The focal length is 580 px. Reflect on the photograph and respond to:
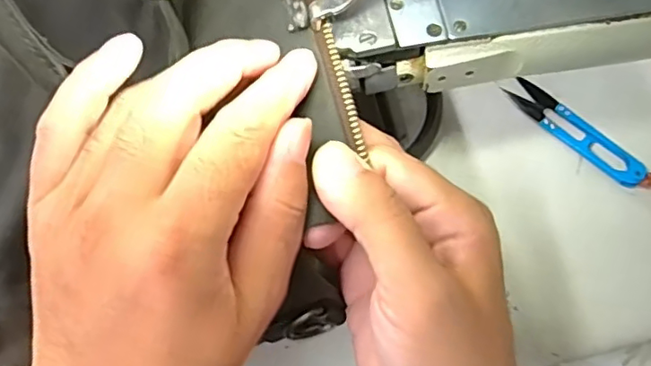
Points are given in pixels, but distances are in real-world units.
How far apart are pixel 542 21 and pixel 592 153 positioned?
14.2 centimetres

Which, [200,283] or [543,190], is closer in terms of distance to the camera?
[200,283]

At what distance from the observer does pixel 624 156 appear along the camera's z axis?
33.4 centimetres

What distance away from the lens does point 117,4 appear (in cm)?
33.2

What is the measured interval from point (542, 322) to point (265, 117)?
0.211 m

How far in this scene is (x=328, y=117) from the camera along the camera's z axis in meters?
0.228

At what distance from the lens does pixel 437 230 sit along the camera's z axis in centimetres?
22.0

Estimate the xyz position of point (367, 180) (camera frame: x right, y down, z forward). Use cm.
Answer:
(1.6, -0.1, 20.7)

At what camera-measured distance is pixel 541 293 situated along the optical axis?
12.69 inches

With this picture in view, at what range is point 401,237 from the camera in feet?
0.645

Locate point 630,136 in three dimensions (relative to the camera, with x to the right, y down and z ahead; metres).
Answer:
(0.193, -0.029, 0.342)

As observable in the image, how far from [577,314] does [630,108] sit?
139 millimetres

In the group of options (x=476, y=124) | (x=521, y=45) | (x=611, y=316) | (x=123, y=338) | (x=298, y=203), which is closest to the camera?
(x=123, y=338)

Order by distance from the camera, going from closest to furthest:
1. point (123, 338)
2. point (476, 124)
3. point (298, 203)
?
point (123, 338) → point (298, 203) → point (476, 124)

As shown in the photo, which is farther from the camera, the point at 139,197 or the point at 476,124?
the point at 476,124

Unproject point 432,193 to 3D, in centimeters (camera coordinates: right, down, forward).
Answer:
(4.2, 0.4, 22.2)

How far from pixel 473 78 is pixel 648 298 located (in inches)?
6.82

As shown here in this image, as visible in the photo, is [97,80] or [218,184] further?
[97,80]

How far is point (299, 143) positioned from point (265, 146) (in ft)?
0.044

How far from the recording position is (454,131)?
14.38 inches

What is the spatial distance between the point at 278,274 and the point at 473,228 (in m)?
0.075

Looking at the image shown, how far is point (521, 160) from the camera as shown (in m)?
0.351

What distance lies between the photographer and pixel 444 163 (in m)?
0.360
